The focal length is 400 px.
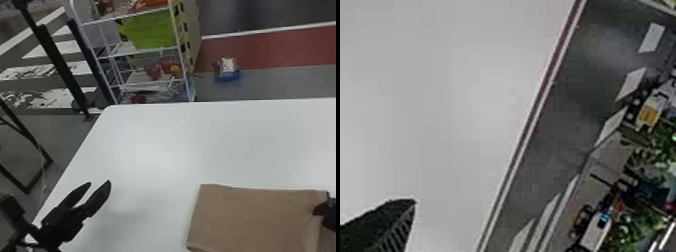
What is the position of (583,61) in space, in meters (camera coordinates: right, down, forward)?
(0.748, -0.638, 3.804)

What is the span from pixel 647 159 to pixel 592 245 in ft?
7.183

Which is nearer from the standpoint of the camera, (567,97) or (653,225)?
(567,97)

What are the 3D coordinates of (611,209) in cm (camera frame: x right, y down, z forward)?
(222.3, 178.6, 839.6)

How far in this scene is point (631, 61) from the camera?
5875 millimetres

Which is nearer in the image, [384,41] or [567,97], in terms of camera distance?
[384,41]

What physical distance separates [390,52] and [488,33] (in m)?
0.133

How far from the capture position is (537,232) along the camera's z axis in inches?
219.15

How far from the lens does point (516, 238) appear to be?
4739 millimetres

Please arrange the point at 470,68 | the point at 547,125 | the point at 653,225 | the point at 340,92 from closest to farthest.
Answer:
the point at 340,92
the point at 470,68
the point at 547,125
the point at 653,225

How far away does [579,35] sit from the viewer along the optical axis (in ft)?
11.125

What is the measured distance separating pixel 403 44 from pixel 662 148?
8.746 metres

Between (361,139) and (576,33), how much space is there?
3105mm

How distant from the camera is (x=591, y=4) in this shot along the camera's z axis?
3204mm

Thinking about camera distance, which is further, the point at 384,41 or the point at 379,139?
the point at 379,139

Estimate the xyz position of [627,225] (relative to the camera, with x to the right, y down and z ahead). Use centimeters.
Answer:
(256.8, 213.8, 834.2)

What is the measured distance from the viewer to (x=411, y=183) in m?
0.455

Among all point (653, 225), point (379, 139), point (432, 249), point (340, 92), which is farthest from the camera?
point (653, 225)

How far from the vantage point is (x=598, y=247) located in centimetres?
809.3

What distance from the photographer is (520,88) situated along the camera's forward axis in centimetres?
57.3

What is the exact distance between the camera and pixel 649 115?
8.152 meters

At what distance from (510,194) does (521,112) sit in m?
3.257

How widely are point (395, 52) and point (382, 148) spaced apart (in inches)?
3.81
